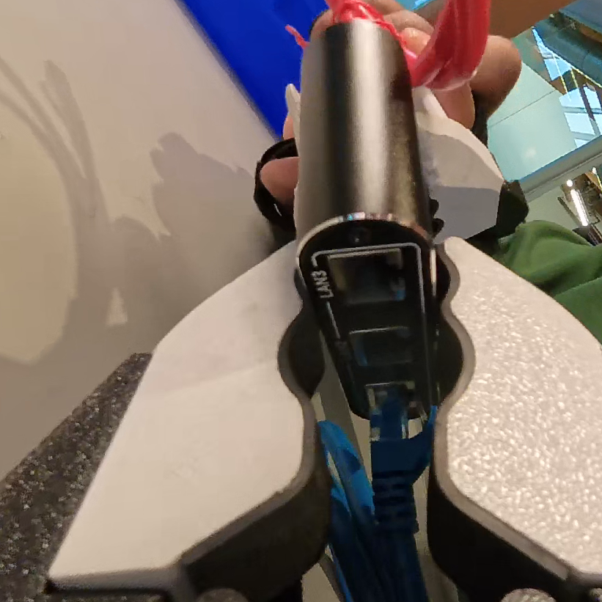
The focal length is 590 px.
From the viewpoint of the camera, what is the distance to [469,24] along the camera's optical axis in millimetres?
95

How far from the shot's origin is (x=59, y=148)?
20.5cm

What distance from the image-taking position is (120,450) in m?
0.081

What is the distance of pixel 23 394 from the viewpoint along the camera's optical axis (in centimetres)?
14.5

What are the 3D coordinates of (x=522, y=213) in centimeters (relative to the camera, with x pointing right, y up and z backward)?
(8.4, 3.3, -20.9)

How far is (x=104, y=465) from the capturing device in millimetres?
79

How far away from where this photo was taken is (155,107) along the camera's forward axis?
289mm

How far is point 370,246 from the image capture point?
3.67 inches

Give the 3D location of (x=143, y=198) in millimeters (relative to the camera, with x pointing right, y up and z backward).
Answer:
(-57, 40, -237)

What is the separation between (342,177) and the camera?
0.308 ft

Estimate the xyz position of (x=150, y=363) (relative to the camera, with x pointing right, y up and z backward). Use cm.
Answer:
(-2.2, -1.0, -9.5)

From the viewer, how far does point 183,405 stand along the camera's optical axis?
0.087 m
